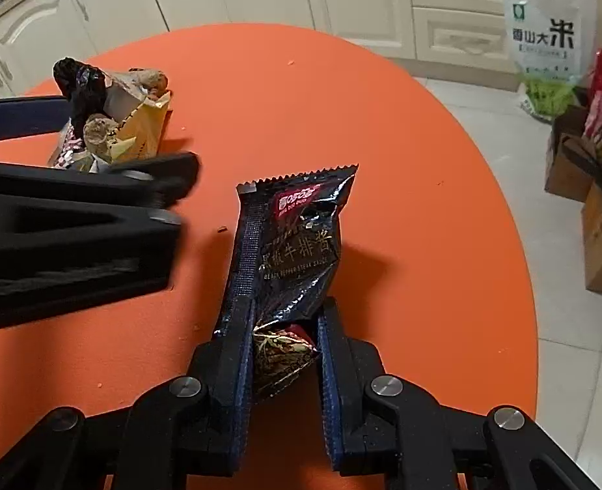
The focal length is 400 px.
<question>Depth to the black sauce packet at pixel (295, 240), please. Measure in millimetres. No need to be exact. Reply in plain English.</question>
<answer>125mm.</answer>
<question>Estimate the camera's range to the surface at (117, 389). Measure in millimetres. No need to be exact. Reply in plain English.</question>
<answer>I'd estimate 126mm.</answer>
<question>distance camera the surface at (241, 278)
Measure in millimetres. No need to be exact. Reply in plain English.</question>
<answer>121mm.</answer>
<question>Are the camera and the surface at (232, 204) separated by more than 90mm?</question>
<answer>Yes</answer>
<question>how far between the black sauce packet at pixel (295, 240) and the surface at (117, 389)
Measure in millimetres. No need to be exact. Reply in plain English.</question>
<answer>Close to 83mm.</answer>
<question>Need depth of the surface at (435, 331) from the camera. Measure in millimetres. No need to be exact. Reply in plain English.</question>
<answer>The surface at (435, 331) sits about 121mm away.</answer>
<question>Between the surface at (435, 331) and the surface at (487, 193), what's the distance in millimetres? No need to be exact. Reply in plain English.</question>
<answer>They're about 65mm apart.</answer>
